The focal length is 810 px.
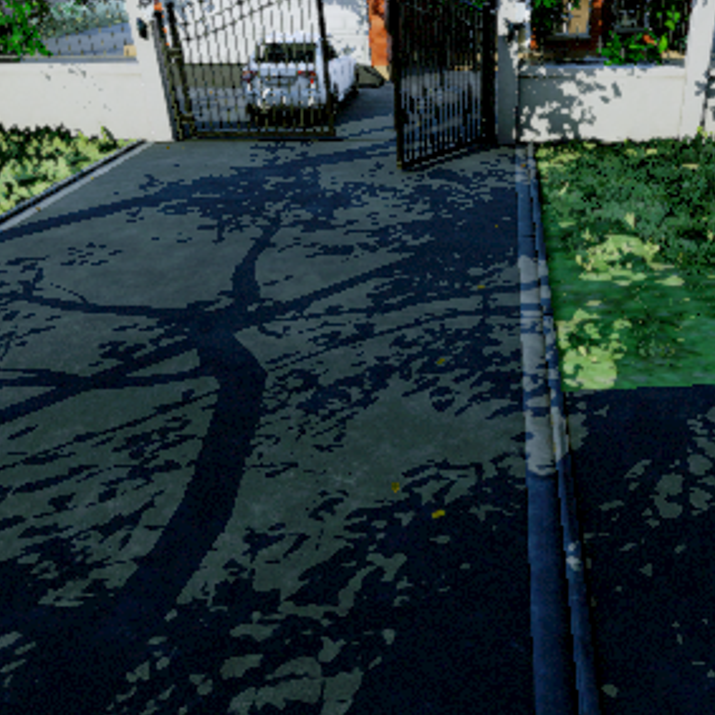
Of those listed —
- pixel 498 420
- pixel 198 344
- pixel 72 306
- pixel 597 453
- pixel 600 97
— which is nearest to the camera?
pixel 597 453

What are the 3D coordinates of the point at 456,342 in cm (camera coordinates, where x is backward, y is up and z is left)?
(-757, 11, -95)

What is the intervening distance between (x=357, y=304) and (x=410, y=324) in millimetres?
774

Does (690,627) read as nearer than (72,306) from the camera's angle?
Yes

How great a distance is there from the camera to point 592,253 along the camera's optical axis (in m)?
9.60

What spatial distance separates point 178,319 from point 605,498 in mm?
4847

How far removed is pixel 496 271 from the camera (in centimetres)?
926

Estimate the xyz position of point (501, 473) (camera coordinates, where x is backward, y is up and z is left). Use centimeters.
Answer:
(-555, -83, -102)

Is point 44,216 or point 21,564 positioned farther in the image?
point 44,216

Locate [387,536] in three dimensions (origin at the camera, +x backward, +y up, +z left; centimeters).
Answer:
(-499, -113, -20)

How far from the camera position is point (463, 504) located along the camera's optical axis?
5.25 meters

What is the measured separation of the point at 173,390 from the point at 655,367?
4073 millimetres

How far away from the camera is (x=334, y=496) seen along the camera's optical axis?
17.8 feet

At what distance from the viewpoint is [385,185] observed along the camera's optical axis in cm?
1283

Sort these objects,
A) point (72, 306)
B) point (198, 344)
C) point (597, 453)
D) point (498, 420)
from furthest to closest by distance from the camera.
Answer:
point (72, 306) → point (198, 344) → point (498, 420) → point (597, 453)

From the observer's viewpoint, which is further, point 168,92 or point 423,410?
point 168,92

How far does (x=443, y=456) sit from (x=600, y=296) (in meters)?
3.44

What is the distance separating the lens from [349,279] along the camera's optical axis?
30.3 ft

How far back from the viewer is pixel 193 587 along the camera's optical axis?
4721mm

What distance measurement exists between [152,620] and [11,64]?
14.3 metres

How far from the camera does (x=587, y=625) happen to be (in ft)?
13.3

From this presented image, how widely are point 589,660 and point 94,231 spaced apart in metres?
9.19

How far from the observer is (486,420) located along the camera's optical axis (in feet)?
20.5
